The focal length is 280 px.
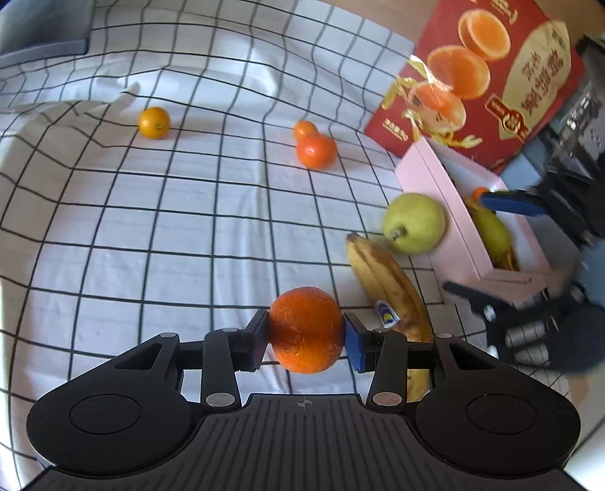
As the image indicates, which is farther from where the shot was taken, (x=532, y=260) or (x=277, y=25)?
(x=532, y=260)

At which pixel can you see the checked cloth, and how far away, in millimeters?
(151, 226), 191 millimeters

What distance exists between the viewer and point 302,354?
12.8cm

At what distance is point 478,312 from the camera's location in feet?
0.515

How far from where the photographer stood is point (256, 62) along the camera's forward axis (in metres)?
0.273

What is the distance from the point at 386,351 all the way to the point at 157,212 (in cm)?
19.2

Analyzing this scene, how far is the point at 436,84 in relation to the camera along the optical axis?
11.61 inches

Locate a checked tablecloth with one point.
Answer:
(189, 226)

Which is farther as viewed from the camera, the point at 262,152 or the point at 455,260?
the point at 262,152

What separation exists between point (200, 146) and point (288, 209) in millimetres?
111

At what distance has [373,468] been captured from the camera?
40 mm

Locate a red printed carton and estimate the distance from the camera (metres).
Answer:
(491, 75), 0.255 metres

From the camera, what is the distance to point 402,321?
19.0 cm

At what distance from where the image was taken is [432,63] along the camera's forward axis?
0.279m

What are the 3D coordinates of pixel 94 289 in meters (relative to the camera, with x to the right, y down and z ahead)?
(-0.138, 0.027, 0.149)

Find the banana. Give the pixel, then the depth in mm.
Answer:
(393,294), 199 mm

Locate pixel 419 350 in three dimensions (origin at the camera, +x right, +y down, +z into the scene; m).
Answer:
(0.040, 0.035, 0.087)

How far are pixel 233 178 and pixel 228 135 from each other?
70mm

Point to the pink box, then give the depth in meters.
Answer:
(453,226), 0.255 meters

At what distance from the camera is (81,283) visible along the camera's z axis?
147mm

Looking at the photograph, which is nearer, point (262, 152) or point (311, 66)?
point (262, 152)

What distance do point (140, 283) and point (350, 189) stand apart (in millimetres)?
227

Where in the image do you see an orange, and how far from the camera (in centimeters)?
(306, 329), 13.1 centimeters
